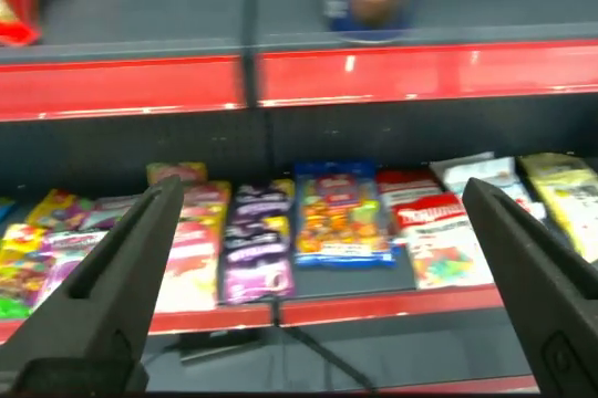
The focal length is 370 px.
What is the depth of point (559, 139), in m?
0.777
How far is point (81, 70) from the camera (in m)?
0.273
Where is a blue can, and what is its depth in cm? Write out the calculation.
Pixel: (369, 21)
Endpoints: (329, 21), (410, 21)
Apparent span = 410 - 329 = 81 px
Real span ~ 6.3 cm
Depth = focal length * real span / apparent span = 370 * 6.3 / 81 = 28.8 cm
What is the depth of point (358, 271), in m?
0.619
